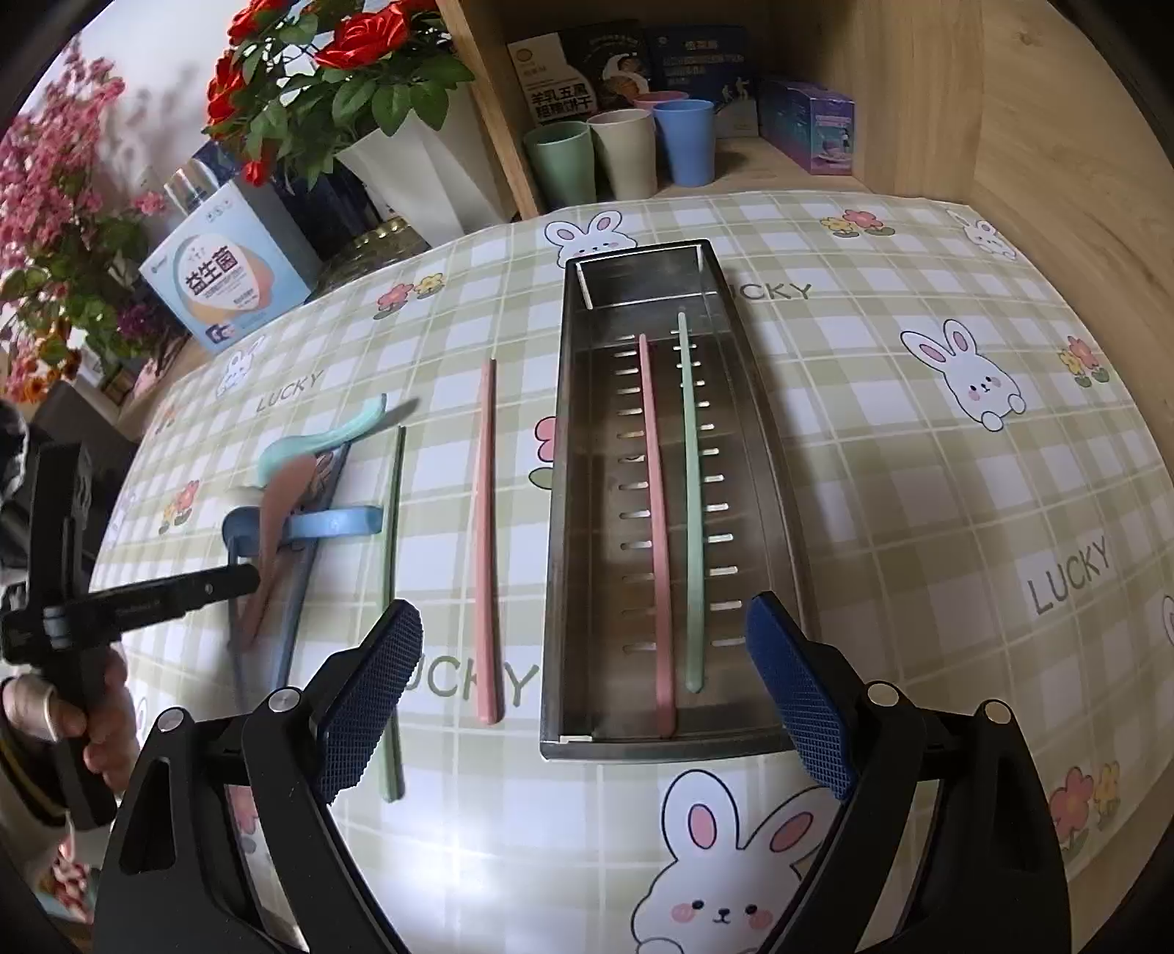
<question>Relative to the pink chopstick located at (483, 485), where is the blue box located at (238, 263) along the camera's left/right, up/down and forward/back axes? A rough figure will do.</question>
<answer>left by 0.44 meters, up by 0.33 meters and forward by 0.21 meters</answer>
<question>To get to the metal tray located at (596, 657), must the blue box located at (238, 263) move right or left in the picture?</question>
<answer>right</answer>
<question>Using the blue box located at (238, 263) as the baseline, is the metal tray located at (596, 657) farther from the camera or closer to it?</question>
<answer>closer</answer>
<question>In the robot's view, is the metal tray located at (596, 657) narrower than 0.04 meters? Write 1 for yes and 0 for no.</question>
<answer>0</answer>
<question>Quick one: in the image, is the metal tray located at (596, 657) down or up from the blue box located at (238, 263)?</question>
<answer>down</answer>
